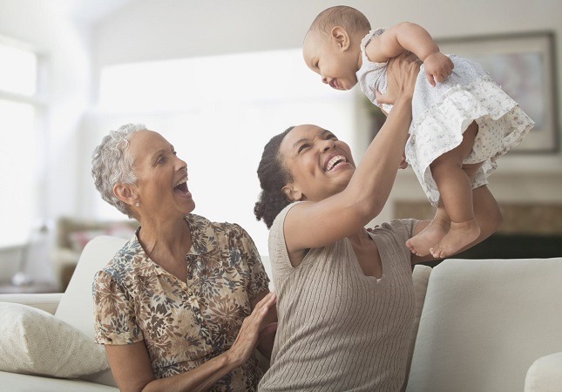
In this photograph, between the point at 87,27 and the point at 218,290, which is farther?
the point at 87,27

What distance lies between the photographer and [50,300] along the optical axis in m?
2.47

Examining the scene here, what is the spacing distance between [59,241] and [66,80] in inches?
59.0

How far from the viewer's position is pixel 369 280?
5.11ft

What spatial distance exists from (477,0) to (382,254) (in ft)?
14.9

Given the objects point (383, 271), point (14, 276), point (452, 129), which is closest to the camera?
point (452, 129)

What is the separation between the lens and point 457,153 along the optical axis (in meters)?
1.38

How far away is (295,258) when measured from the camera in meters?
1.57

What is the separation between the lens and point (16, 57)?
19.3 feet

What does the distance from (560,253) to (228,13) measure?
3506 millimetres

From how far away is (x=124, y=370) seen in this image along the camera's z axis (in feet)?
5.38

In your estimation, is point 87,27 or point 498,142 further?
point 87,27

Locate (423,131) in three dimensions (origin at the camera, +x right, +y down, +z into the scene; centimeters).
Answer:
(28, -13, 136)

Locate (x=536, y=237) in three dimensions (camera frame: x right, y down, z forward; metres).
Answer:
(1.98, 0.32, 5.36)

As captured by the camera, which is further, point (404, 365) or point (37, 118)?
point (37, 118)

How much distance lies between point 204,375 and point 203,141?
4.74 meters

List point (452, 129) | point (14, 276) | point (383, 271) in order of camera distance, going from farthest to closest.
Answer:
1. point (14, 276)
2. point (383, 271)
3. point (452, 129)

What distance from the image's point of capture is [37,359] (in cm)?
189

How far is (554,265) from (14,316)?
4.94ft

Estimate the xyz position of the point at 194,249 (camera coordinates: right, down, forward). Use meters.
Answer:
(-0.22, 0.14, 1.78)

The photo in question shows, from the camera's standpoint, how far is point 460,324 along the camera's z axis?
191cm

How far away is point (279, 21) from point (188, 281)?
15.5 feet

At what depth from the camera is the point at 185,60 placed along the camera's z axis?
6.31 metres
